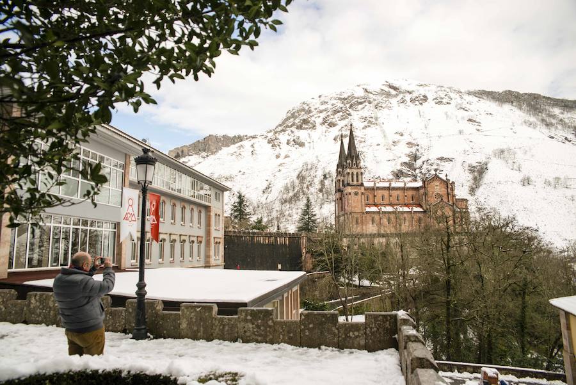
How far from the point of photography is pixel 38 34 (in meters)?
3.53

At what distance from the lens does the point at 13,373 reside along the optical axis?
434 centimetres

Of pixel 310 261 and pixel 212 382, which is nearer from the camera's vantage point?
pixel 212 382

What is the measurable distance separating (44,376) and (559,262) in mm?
39111

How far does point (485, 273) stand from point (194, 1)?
77.5ft

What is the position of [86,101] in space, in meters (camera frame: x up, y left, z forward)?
(0.84, 1.86, 3.36)

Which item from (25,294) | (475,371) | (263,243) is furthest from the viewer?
(263,243)

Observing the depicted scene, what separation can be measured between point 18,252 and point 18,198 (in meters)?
13.8

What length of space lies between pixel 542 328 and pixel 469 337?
4.24 meters

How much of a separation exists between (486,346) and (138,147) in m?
24.2

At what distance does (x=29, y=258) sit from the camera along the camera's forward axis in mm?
15320

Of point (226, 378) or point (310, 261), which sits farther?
point (310, 261)

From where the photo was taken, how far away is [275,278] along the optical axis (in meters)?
15.6

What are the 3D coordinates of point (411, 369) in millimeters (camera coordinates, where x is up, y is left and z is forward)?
(-2350, -1648, 4852)

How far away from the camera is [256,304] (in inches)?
398

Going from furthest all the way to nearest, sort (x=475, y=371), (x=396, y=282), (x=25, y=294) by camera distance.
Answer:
1. (x=396, y=282)
2. (x=475, y=371)
3. (x=25, y=294)

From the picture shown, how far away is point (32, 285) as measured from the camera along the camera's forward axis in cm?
1165

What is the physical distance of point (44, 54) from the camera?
10.4ft

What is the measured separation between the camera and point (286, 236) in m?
50.7

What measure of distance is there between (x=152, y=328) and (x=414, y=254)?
95.5 ft

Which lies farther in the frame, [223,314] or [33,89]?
[223,314]

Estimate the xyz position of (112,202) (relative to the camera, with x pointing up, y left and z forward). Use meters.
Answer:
(-0.58, 9.90, 20.55)

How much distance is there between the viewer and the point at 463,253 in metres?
25.5
